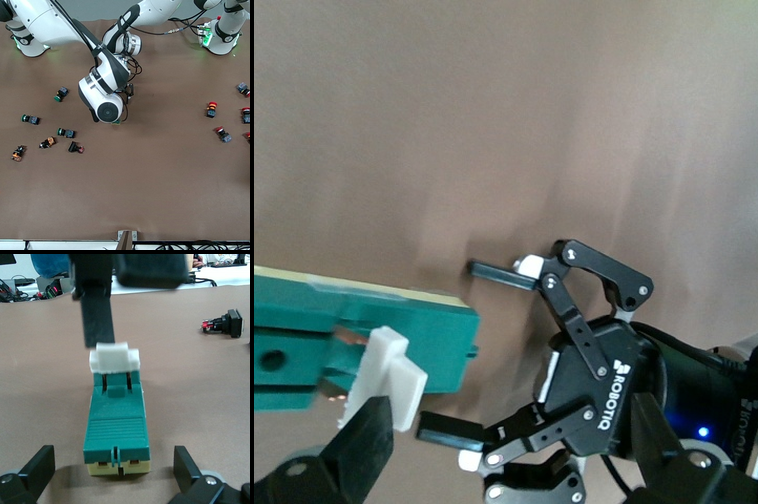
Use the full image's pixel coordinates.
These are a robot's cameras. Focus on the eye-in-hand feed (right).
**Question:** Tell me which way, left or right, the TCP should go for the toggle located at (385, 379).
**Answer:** Left.

